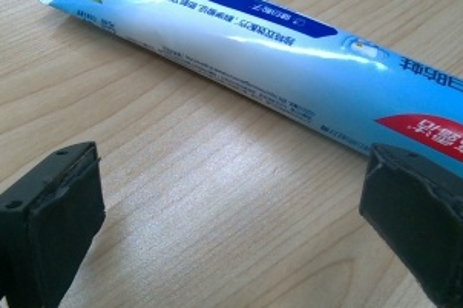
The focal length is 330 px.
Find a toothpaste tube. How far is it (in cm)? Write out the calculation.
Position in the image: (370, 97)
Endpoints: (279, 111), (316, 21)
Apparent size = √((316 − 279)² + (111 − 21)²) = 97 px
Actual size ≈ 3.6 cm
Depth = focal length × actual size ÷ apparent size = 330 × 3.6 ÷ 97 = 12.2 cm
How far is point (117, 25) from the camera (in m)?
0.14
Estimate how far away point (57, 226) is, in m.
0.07
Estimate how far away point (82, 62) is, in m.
0.14
